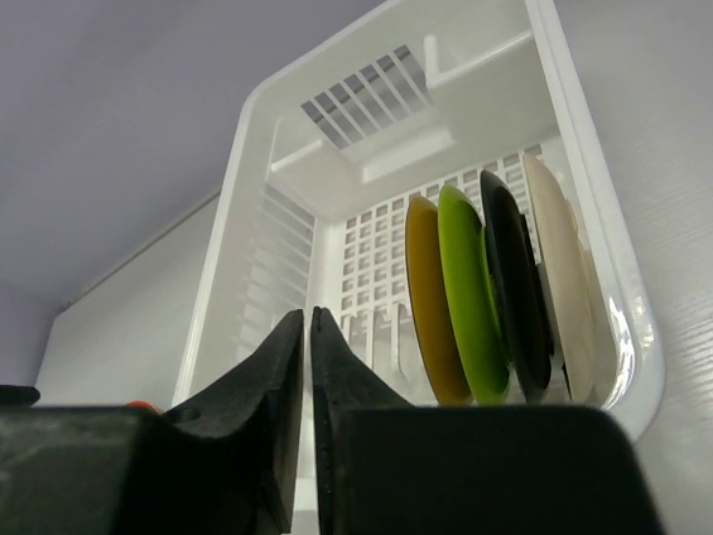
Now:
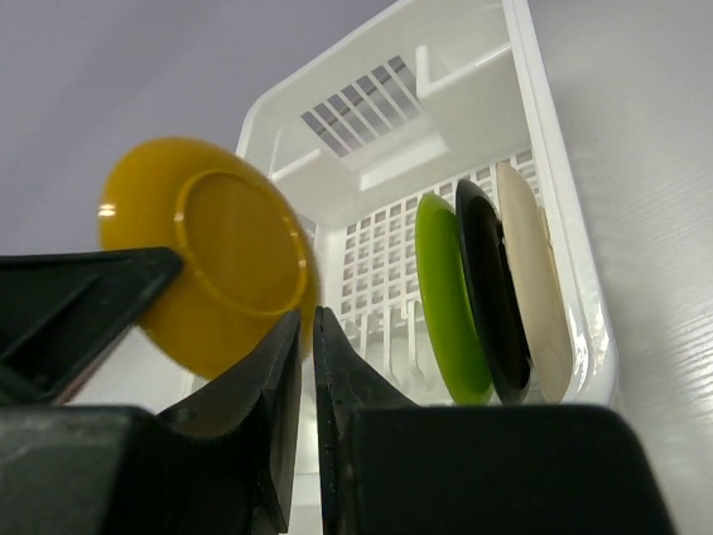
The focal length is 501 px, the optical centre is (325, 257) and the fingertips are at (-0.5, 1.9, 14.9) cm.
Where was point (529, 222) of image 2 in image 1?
[560, 214]
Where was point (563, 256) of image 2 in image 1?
[601, 249]
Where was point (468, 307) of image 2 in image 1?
[492, 301]
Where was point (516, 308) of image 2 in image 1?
[543, 303]
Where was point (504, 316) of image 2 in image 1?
[531, 311]
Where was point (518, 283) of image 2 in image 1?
[551, 276]
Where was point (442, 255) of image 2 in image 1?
[462, 248]
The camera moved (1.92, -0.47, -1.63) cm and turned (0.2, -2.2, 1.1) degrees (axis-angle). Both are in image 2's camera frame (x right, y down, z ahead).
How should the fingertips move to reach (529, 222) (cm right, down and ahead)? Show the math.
Same point in image 1: (560, 214)
Lens distortion: small
With the camera's turn undone = (560, 214) rotated by (-0.2, 2.2, -1.1) degrees = (583, 210)
Shift in x = 583 - 529 = 54 px
Pixels from centre = 583 - 325 = 258 px
Depth = (focal length * move right - pixels from centre * move ahead) / shift = (501 * 1.92 - 258 * (-1.63)) / 54 = (961.92 - (-420.54)) / 54 = 1382.46 / 54 = 25.6 cm
Right of the camera = (x - centre x) * depth / focal length = (529 - 325) * 25.6 / 501 = 10.4 cm
Down from the camera = (y - centre y) * depth / focal length = (222 - 257) * 25.6 / 501 = -1.8 cm
From the fingertips = (right, down, depth) - fingertips = (10.4, -1.8, 25.6) - (-0.5, 1.9, 14.9) = (10.9, -3.7, 10.7) cm
Would closing now pinch that exact spot? no
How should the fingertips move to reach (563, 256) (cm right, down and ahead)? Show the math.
Same point in image 1: (601, 249)
Lens distortion: small
With the camera's turn undone = (601, 249) rotated by (-0.2, 2.2, -1.1) degrees = (626, 245)
Shift in x = 626 - 563 = 63 px
Pixels from centre = 626 - 325 = 301 px
Depth = (focal length * move right - pixels from centre * move ahead) / shift = (501 * 1.92 - 301 * (-1.63)) / 63 = (961.92 - (-490.63)) / 63 = 1452.55 / 63 = 23.1 cm
Right of the camera = (x - centre x) * depth / focal length = (563 - 325) * 23.1 / 501 = 11.0 cm
Down from the camera = (y - centre y) * depth / focal length = (256 - 257) * 23.1 / 501 = 0.0 cm
From the fingertips = (right, down, depth) - fingertips = (11.0, 0.0, 23.1) - (-0.5, 1.9, 14.9) = (11.5, -1.9, 8.2) cm
Would closing now pinch that exact spot? no
